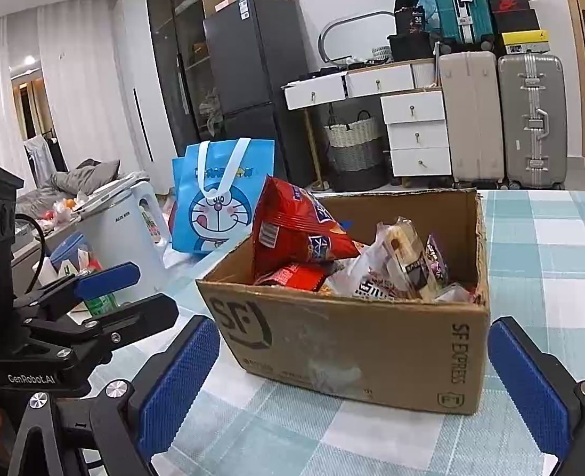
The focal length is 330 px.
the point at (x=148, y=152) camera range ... 3.70 m
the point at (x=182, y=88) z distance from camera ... 2.92 m
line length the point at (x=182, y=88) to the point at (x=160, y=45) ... 0.65 m
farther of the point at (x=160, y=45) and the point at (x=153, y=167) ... The point at (x=153, y=167)
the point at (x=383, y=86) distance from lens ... 1.84 m
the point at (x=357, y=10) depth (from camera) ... 2.10 m
